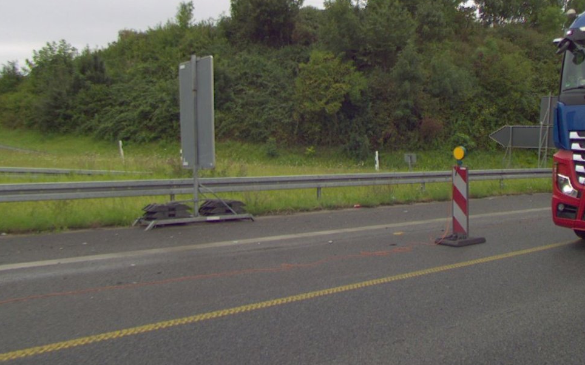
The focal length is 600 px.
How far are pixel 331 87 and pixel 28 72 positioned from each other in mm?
32789

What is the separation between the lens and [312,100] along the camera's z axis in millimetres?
39900

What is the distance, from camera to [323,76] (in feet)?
130

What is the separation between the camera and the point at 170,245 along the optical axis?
8794 mm

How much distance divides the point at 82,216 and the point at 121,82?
41.1 meters

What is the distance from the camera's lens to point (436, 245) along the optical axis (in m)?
9.10

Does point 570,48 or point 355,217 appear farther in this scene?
point 355,217

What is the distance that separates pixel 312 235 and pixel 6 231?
5035 millimetres

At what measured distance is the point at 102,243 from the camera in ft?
29.3

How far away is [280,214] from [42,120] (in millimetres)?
41641

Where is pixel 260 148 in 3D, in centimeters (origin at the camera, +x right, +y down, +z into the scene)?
(-216, -220, 4036)

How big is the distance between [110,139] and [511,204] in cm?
3431

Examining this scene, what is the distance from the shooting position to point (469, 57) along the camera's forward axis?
4391 centimetres

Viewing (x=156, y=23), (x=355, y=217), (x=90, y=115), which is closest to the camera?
(x=355, y=217)

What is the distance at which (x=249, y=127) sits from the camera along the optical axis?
41.6 meters

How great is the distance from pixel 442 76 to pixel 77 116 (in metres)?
28.1

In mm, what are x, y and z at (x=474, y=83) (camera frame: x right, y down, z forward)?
(12597, -6657, 41582)

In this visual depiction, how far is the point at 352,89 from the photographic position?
132ft

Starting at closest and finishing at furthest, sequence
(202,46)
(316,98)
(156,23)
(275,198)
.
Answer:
(275,198) < (316,98) < (202,46) < (156,23)

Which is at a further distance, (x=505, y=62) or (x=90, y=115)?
(x=90, y=115)

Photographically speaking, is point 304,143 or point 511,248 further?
point 304,143

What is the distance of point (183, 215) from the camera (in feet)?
36.5

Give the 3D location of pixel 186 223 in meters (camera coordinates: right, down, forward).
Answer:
(-1.97, 0.72, 11.24)
